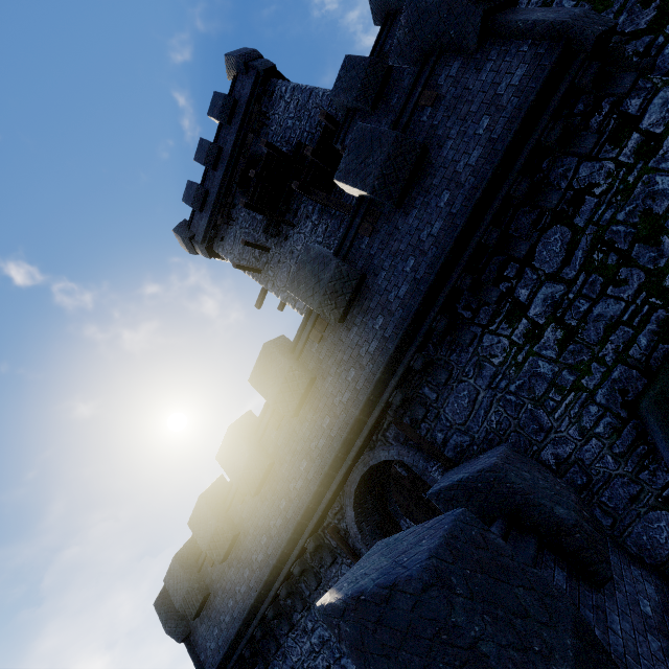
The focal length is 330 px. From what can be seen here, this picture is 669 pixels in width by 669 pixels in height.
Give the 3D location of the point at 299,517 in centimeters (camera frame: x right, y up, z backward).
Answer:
(-96, -503, -916)

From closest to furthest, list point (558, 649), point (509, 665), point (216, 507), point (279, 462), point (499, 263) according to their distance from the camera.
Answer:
point (509, 665) → point (558, 649) → point (499, 263) → point (279, 462) → point (216, 507)

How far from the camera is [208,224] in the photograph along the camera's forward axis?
19.9 m

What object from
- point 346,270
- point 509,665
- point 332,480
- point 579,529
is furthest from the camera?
point 332,480

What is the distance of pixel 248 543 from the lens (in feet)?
34.3

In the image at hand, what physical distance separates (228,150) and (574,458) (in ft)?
68.2

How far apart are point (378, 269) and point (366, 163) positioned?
2379 millimetres

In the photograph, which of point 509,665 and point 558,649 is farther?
point 558,649

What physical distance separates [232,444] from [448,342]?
23.1 ft

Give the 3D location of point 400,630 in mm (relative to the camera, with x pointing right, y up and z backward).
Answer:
(543, -2422, -2734)

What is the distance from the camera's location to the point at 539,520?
4.72 meters

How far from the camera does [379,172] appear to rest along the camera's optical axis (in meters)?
7.41

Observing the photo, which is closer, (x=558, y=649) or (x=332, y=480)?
(x=558, y=649)

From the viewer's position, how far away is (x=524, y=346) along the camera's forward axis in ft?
21.6

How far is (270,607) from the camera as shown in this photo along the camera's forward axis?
10.0 m

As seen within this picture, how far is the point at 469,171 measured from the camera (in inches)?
267

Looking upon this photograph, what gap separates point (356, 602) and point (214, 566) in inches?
432

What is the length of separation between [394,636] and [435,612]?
0.49 metres

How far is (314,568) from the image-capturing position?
9523 millimetres

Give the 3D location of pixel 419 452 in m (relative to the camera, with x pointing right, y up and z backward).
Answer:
(1.96, -2.71, -7.71)

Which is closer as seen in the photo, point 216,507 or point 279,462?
point 279,462

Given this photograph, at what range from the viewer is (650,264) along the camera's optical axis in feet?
18.1

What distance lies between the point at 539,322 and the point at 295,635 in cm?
1101
